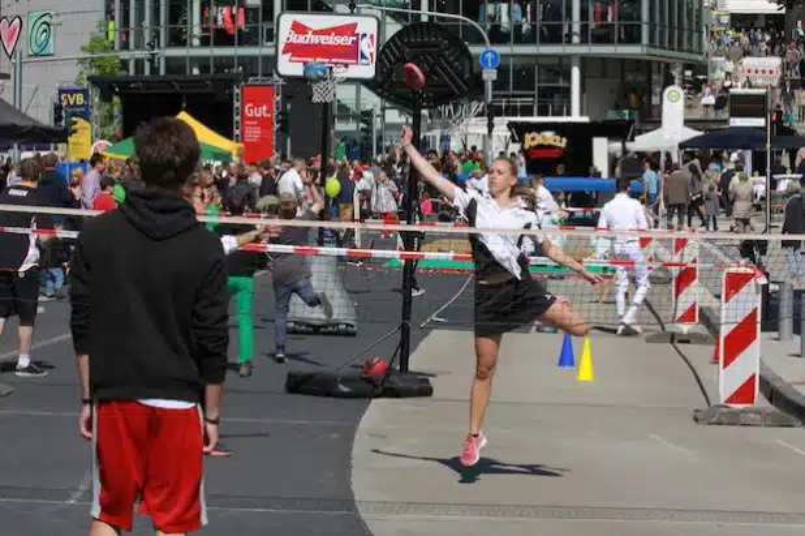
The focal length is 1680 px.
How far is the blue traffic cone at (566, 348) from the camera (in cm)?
1587.5
